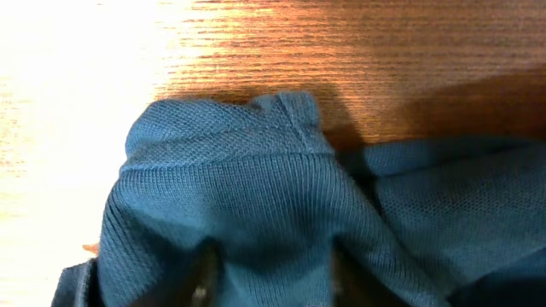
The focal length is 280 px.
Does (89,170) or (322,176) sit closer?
(322,176)

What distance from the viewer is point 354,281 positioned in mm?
68

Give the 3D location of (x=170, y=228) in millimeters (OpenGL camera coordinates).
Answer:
(-30, -22, -81)

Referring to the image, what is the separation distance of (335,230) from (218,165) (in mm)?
39

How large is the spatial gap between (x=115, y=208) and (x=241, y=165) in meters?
0.039

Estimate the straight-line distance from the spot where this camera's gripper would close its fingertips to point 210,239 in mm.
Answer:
23

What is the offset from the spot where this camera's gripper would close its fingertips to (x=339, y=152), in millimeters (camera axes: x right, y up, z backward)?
(26, 34, -10)

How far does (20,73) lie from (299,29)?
9.1 centimetres

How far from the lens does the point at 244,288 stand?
8.8cm

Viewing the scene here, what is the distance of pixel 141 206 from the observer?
79 millimetres

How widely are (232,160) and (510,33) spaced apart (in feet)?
0.317

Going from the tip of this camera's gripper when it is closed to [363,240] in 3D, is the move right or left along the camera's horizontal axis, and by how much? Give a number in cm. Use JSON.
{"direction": "right", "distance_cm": 2.7}

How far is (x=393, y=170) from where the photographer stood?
0.097 metres

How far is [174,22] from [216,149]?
4.1 cm

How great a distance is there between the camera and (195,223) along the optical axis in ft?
0.265

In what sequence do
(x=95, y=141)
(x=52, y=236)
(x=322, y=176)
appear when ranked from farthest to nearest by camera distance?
(x=52, y=236) > (x=95, y=141) > (x=322, y=176)

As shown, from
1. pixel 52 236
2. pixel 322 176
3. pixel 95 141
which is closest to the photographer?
pixel 322 176

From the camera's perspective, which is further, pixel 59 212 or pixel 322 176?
pixel 59 212

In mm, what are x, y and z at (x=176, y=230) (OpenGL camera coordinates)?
(-29, -23, -82)

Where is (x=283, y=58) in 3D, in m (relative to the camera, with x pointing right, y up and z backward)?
(0.003, 0.031, -0.089)

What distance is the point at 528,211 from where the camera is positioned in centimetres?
8.5

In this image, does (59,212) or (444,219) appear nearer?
(444,219)

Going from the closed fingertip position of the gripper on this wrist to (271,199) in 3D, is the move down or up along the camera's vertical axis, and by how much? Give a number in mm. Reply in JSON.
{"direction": "up", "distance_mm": 21}

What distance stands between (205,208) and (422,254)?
0.071m

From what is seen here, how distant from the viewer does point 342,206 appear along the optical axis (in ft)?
0.263

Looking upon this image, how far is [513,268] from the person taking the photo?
101 millimetres

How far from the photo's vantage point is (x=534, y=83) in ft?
0.312
